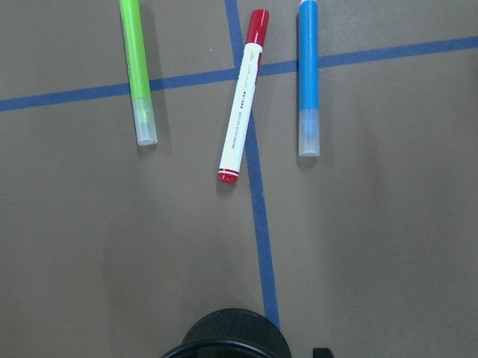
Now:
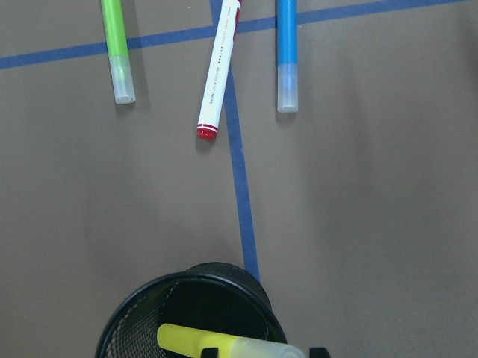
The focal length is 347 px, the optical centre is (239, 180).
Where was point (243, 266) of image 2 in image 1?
[264, 313]
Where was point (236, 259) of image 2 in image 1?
[256, 306]
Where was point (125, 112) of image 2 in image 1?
[147, 154]
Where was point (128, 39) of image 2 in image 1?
[151, 80]
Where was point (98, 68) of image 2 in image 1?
[120, 109]
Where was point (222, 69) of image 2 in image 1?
[244, 114]
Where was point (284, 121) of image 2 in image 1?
[305, 166]
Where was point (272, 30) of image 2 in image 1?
[294, 73]
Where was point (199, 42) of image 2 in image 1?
[221, 84]
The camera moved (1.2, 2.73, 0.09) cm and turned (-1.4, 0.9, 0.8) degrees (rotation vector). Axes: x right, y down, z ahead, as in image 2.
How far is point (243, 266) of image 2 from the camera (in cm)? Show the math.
In image 1: (264, 313)
Lens distortion: small
Without the rotation = (264, 313) rotated by (1.4, -0.9, -0.8) degrees = (260, 303)
Disparity in y = 303 - 266 = 37 px
Pixels from centre = 303 - 180 = 123 px
Depth = (focal length * move down - pixels from centre * move ahead) / disparity = (347 * 2.73 - 123 * 0.09) / 37 = (947.31 - 11.07) / 37 = 936.24 / 37 = 25.3 cm
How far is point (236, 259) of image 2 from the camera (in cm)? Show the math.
In image 1: (256, 306)
Lens distortion: small
Without the rotation = (256, 306) rotated by (1.4, -0.9, -0.8) degrees = (252, 296)
Disparity in y = 296 - 259 = 37 px
Pixels from centre = 296 - 180 = 116 px
Depth = (focal length * move down - pixels from centre * move ahead) / disparity = (347 * 2.73 - 116 * 0.09) / 37 = (947.31 - 10.44) / 37 = 936.87 / 37 = 25.3 cm
